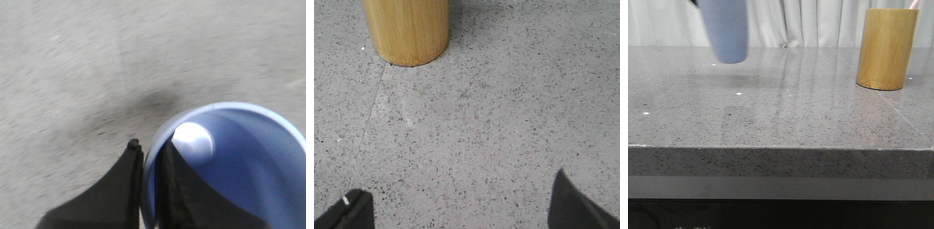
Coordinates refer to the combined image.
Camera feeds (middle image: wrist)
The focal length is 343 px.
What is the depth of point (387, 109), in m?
0.321
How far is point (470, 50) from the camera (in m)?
0.359
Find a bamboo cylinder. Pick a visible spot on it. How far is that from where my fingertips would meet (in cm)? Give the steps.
Where the fingertips would meet: at (461, 211), depth ≈ 11.7 cm
Bamboo cylinder: at (405, 8), depth ≈ 28.5 cm
Forward = object depth − fingertip depth = 28.5 − 11.7 = 16.8 cm
Right of the fingertips ≈ -4.2 cm
Down from the fingertips ≈ -12.2 cm
Straight-line distance = √(forward² + right² + down²) = √(16.8² + (-4.2)² + (-12.2)²) = 21.2 cm
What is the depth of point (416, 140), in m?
0.304
